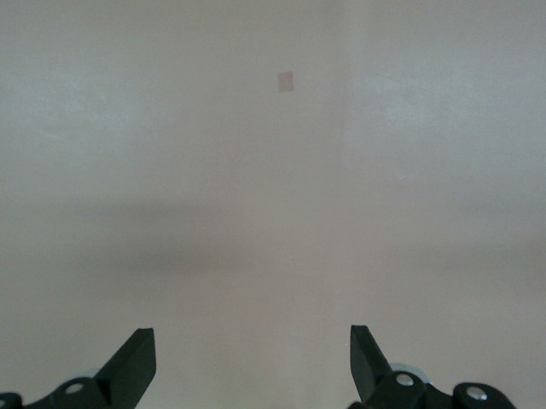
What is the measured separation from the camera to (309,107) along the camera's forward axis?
52.3 cm

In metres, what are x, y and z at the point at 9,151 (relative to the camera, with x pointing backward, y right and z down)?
(-0.540, -0.438, -0.094)

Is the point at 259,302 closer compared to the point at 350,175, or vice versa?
the point at 350,175

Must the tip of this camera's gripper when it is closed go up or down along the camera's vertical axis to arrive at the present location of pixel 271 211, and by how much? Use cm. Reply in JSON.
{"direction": "up", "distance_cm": 5.6}

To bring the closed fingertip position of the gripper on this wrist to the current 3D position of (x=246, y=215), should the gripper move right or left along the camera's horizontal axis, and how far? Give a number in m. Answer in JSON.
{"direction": "left", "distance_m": 0.040}

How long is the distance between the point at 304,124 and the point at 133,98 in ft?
0.906

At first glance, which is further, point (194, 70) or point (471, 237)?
point (471, 237)

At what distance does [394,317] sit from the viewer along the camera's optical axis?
1.950 ft

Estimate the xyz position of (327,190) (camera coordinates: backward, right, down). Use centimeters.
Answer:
(-55.0, 8.5, -2.9)

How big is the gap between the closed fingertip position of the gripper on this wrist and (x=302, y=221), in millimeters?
402

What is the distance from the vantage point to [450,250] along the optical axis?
56.8 cm

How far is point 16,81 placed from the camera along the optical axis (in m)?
0.518

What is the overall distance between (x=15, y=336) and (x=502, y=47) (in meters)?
0.966

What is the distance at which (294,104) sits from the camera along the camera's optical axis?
522 mm

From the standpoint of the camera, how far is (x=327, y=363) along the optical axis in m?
0.615

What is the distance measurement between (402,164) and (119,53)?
482mm

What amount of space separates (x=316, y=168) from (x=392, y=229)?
16.7 centimetres

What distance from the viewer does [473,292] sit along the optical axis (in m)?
0.583

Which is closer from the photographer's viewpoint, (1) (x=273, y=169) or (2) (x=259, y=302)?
(1) (x=273, y=169)

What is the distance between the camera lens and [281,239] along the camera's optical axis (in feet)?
1.861

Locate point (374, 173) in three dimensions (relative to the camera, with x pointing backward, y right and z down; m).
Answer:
(-0.543, 0.163, -0.057)

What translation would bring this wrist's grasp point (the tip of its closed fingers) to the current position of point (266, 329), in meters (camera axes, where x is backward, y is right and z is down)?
(-0.438, -0.006, 0.159)

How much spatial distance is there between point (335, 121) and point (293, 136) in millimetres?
72

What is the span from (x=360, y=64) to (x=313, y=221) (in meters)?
0.260

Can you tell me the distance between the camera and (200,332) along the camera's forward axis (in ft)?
1.983
